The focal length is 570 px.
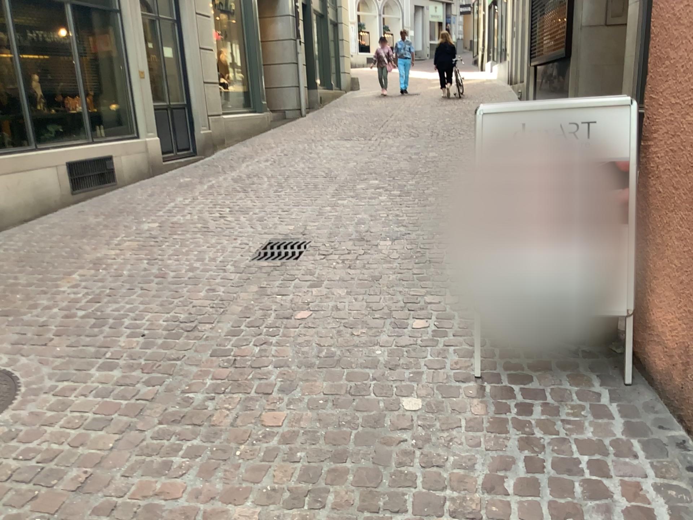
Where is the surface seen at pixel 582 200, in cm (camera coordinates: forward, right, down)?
(236, 99, -25)

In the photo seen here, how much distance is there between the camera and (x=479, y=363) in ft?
8.52

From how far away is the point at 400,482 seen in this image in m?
1.94

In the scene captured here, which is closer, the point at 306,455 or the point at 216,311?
the point at 306,455

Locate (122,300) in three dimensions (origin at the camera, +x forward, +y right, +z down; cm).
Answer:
(358, -137, 25)

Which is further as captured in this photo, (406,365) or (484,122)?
(406,365)

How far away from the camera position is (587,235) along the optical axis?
236 centimetres

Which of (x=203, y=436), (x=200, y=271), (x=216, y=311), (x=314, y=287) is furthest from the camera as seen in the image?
(x=200, y=271)

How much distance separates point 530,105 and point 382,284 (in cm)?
153

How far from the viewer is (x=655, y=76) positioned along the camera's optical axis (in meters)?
2.13

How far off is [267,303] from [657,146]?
217 cm

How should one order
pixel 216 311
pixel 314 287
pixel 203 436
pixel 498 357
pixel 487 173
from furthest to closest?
pixel 314 287 > pixel 216 311 > pixel 498 357 > pixel 487 173 > pixel 203 436

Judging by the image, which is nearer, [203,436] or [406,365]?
[203,436]

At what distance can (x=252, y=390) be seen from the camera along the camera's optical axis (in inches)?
101

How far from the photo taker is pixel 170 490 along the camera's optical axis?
201cm

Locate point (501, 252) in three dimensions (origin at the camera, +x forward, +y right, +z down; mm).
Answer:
(2451, 684, -36)

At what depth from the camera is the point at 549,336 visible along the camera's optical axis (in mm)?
2740

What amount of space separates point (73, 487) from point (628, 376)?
218cm

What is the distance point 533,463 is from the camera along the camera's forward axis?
197 centimetres

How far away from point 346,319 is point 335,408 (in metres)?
0.82

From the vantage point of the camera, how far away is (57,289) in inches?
150

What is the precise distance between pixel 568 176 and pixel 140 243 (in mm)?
3419

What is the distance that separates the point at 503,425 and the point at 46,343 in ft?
7.90
